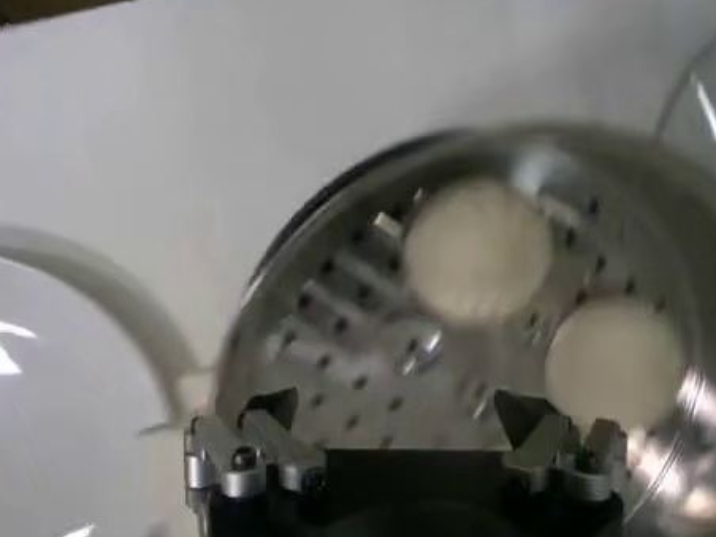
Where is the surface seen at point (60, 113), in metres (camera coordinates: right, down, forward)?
(-0.221, -0.116, 0.394)

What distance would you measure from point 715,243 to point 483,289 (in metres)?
0.134

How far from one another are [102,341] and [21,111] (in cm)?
18.2

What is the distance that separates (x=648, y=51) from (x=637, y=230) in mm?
218

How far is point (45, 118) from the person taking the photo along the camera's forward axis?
15.49 inches

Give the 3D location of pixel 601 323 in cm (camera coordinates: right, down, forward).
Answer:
(13.1, 3.0, 27.3)

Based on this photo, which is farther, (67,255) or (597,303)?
(67,255)

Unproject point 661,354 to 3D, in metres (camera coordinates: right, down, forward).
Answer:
(0.157, 0.044, 0.260)

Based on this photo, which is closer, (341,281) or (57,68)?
(341,281)

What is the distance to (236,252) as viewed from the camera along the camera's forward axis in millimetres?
422

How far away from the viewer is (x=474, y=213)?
255 millimetres

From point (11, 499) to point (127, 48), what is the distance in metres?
0.384

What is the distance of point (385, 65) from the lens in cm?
40.9

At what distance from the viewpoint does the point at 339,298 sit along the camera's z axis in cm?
28.7

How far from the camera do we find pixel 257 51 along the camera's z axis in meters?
0.398

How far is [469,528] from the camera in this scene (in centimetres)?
12.7

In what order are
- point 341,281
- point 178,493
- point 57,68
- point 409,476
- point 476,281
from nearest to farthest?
point 409,476 → point 476,281 → point 341,281 → point 57,68 → point 178,493

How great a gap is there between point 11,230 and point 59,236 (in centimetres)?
3.5

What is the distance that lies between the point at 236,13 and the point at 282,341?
258 mm

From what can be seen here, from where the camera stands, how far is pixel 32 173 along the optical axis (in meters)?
0.399

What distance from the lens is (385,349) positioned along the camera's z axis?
293 mm

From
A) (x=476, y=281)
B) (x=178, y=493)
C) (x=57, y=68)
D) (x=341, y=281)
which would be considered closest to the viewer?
(x=476, y=281)

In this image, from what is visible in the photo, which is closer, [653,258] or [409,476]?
[409,476]
